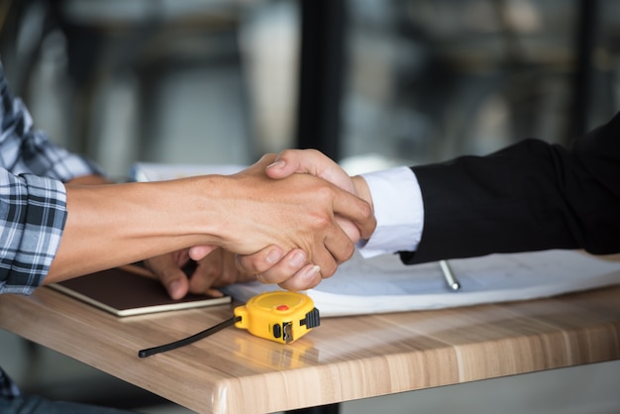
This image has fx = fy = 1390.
Operator: Next: the white dress shirt cuff or the black cord, which is closer to the camera?
Robot: The black cord
Operator: Determine the distance from the black cord at (188,339) to the yellow tape measure at (260,320).
Robot: ~0.06 metres
Operator: depth from camera for the brown notebook
Robot: ~1.28 metres
